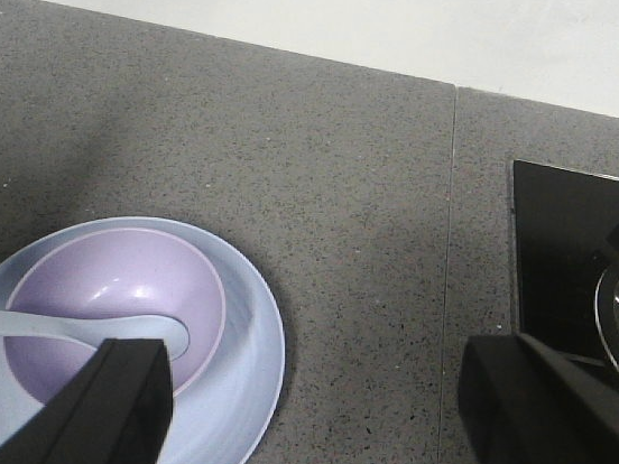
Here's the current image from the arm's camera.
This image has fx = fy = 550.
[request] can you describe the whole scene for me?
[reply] a grey speckled worktop fills most of the view, with a light blue dish on the left holding a purple bowl and a pale blue utensil. on the right there's part of a black hob with a metal ring at the edge of the frame. two dark, blurry gripper fingers poke in from the bottom.
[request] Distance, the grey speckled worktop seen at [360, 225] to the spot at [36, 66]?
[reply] Approximately 37.1 cm.
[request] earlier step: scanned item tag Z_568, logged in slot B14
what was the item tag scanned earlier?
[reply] it was Z_568
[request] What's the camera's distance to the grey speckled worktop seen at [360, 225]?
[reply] Approximately 48.8 cm.
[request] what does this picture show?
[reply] it's a kitchen worktop seen from a gripper's camera, with nested dishes and a spoon-like utensil on one side and part of a black hob on the other.
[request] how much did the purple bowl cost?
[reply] can't tell from the photo
